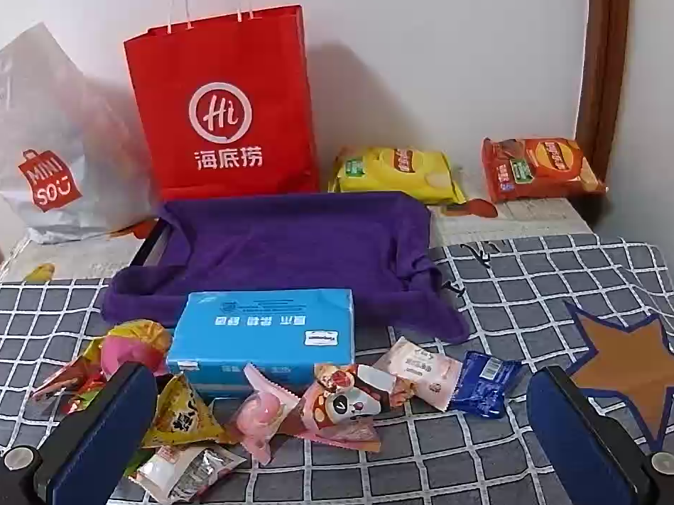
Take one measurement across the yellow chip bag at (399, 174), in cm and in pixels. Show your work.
Actual span ≈ 17.1 cm
Endpoints: (335, 167), (454, 180)
Span in pixels = √((454 - 335)² + (180 - 167)²) = 120 px
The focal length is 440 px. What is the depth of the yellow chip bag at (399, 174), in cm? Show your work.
Depth = focal length · actual span / span in pixels = 440 · 17.1 / 120 = 62.7 cm
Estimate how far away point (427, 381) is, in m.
0.352
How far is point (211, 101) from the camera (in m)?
0.520
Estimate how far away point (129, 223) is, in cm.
60.4
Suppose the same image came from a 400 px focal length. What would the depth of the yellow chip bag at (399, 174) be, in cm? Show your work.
Depth = focal length · actual span / span in pixels = 400 · 17.1 / 120 = 57.0 cm
